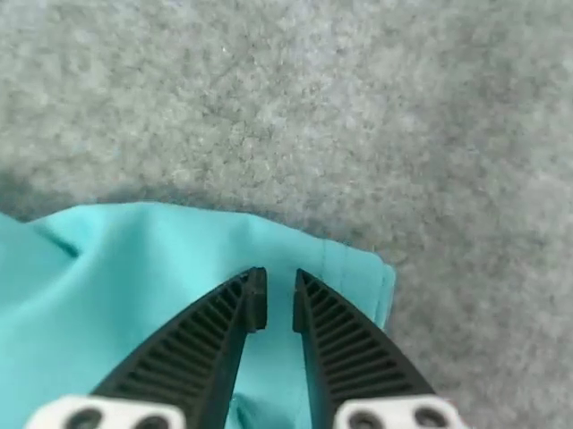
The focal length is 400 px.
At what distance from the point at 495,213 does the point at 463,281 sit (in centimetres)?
2.7

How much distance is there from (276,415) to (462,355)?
0.071 metres

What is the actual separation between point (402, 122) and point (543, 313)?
0.297 ft

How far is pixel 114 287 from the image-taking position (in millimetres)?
120

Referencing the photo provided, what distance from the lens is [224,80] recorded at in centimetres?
12.8

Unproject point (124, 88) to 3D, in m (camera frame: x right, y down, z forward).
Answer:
(-0.052, -0.039, 0.123)

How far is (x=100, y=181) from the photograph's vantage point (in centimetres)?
12.4

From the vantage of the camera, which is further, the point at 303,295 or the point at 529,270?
the point at 529,270

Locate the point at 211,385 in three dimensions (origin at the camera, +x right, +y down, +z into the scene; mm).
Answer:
(-17, 35, 84)

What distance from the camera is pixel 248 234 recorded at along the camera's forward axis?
12.6cm

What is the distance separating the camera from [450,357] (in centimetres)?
14.8

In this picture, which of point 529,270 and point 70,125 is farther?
point 529,270

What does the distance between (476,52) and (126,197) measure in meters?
0.127

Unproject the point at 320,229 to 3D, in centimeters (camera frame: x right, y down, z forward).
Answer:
(0.9, 0.5, 13.6)

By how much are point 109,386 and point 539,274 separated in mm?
147

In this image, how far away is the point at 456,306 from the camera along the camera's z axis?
0.147 m

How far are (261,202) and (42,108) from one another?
0.232 ft

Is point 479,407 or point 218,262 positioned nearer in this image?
point 218,262

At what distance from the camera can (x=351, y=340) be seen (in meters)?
0.097

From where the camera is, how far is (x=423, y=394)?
80mm

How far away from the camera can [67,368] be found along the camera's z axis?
11.8 centimetres
